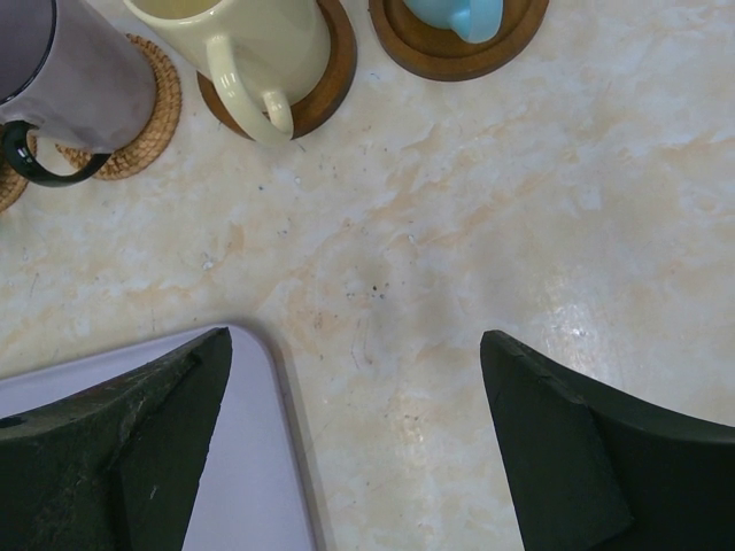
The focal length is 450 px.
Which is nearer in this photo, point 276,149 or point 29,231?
point 276,149

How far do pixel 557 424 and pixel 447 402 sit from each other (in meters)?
0.18

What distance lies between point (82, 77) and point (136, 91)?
42 mm

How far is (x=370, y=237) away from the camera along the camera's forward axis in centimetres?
28.1

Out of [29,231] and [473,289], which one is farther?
[29,231]

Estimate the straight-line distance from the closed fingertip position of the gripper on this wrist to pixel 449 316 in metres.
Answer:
0.13

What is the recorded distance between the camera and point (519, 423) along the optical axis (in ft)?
0.38

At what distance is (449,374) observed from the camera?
10.46 inches

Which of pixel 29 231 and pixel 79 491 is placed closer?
pixel 79 491

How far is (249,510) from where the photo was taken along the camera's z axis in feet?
0.93

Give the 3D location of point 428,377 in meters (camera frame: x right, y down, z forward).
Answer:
(0.037, 0.058, 0.268)

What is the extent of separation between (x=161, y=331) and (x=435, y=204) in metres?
0.20

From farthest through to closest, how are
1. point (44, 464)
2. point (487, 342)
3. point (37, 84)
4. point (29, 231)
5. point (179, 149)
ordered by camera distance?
point (29, 231) > point (179, 149) > point (37, 84) > point (487, 342) > point (44, 464)

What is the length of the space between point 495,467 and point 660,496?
0.696 feet

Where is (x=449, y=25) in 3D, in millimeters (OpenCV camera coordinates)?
(48, -147, 259)

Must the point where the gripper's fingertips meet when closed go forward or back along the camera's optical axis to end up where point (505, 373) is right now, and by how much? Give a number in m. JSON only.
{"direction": "back", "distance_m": 0.022}

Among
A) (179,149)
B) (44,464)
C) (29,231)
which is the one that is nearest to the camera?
(44,464)

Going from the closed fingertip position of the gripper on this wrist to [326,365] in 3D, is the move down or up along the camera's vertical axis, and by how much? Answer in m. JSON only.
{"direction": "down", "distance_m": 0.034}

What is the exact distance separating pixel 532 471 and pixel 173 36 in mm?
227

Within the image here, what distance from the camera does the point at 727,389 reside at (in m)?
0.23

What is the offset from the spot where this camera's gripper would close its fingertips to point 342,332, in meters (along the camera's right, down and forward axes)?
(-0.012, 0.013, 0.132)

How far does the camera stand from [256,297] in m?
0.29

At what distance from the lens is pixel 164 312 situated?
308 mm

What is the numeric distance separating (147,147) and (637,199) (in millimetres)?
316

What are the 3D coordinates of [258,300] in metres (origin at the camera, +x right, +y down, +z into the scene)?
(-0.071, 0.014, 0.294)

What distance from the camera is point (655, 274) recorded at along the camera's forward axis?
0.25 m

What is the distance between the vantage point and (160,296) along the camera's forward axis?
310mm
